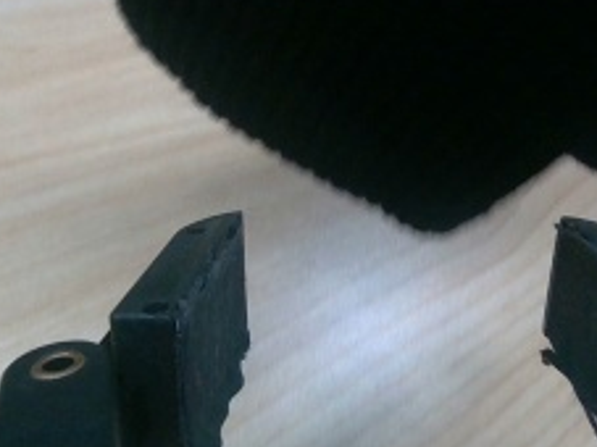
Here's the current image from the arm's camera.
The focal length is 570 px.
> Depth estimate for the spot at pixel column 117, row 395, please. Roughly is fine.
The spot at pixel column 117, row 395 sits 7 cm from the camera.
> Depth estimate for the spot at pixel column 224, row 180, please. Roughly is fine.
The spot at pixel column 224, row 180 sits 19 cm from the camera.
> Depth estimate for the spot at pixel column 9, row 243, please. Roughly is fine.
The spot at pixel column 9, row 243 sits 17 cm from the camera.
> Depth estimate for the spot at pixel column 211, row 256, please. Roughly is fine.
The spot at pixel column 211, row 256 sits 9 cm from the camera.
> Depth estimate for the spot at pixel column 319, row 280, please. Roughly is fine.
The spot at pixel column 319, row 280 sits 17 cm from the camera.
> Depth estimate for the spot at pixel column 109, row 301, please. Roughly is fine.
The spot at pixel column 109, row 301 sits 16 cm from the camera.
